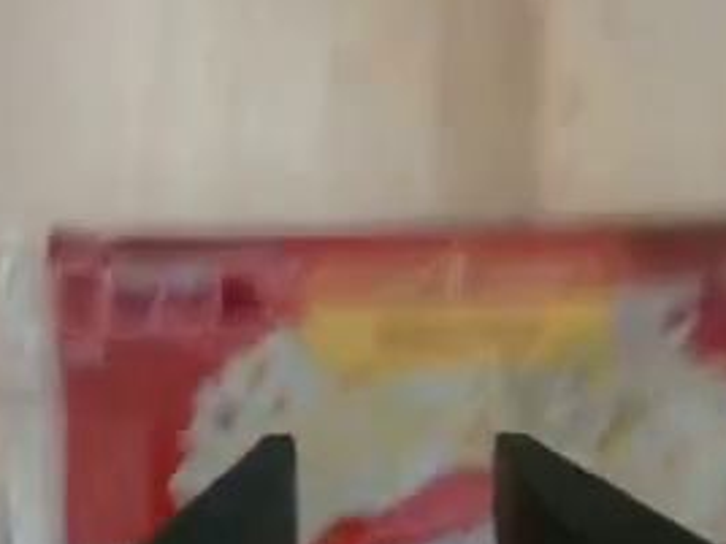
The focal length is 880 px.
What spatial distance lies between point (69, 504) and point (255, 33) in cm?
10.6

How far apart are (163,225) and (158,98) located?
28 millimetres

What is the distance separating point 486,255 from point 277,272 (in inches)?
1.70

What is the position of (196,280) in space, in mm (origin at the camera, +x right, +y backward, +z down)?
(-33, -171, 2)

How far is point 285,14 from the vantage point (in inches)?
7.67

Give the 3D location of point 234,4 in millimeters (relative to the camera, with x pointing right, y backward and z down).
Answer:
(-28, -193, -58)

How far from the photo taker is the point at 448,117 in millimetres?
198

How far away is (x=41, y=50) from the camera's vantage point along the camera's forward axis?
0.185m

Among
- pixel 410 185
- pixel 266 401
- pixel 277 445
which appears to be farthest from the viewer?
pixel 410 185

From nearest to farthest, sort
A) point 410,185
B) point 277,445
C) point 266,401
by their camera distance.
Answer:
point 277,445
point 266,401
point 410,185

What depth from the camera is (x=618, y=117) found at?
20.5 cm

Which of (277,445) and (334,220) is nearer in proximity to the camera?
(277,445)

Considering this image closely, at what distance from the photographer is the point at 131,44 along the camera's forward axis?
0.617 feet

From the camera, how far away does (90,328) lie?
16.6cm

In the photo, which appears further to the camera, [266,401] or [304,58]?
[304,58]

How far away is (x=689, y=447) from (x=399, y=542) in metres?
0.065

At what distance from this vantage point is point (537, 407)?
18.0 cm

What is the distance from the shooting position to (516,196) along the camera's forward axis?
0.198 metres

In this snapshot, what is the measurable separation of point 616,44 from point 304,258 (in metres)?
0.091

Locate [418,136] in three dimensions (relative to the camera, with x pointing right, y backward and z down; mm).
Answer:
(12, -196, -30)

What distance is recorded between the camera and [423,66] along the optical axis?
19.9 cm

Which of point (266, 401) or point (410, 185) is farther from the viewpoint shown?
point (410, 185)

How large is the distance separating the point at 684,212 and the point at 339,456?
0.098 meters
